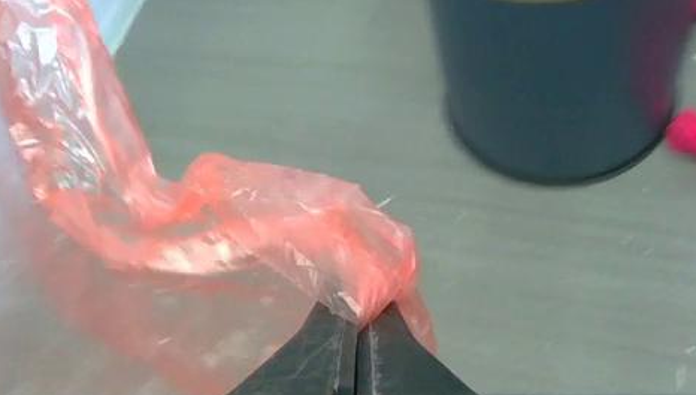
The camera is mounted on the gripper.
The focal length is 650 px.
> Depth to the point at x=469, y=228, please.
0.617 metres
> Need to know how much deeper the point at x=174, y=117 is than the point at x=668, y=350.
0.270 metres
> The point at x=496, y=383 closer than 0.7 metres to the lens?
yes
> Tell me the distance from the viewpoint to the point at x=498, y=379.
0.545 metres
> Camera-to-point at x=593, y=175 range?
0.599 metres
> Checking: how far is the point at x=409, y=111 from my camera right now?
0.701 metres
